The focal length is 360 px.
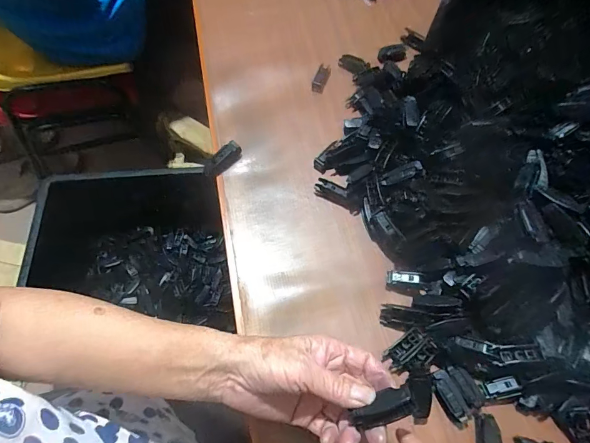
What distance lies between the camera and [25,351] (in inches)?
11.41

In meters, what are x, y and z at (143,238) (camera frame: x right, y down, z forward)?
(-0.410, 0.046, 0.973)

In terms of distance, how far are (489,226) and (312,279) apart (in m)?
0.20

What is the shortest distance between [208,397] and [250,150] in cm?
31.5

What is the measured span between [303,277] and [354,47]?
17.99 inches

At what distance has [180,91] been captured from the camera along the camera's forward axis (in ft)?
3.10

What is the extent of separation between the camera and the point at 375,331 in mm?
392

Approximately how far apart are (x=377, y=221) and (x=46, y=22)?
0.78 metres

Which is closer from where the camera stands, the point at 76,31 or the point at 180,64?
the point at 76,31

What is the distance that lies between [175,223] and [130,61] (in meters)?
0.43

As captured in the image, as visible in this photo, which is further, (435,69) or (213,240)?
(213,240)

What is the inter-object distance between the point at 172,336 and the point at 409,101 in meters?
0.41

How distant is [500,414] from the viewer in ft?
1.20

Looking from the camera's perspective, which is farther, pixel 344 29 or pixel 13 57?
pixel 13 57

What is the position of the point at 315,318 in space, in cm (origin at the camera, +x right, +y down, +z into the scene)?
(2.2, 10.4, 38.5)

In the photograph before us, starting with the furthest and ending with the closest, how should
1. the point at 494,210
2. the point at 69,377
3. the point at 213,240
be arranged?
1. the point at 213,240
2. the point at 494,210
3. the point at 69,377

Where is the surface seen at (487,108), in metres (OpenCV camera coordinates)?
(0.240, -0.141, 0.449)

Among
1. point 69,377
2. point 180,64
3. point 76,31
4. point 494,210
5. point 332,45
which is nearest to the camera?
point 69,377

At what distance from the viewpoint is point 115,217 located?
1.00 m

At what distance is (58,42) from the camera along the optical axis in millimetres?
788

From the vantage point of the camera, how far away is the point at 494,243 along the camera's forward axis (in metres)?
0.38

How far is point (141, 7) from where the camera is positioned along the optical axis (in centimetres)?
77.4

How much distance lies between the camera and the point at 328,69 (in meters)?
0.57
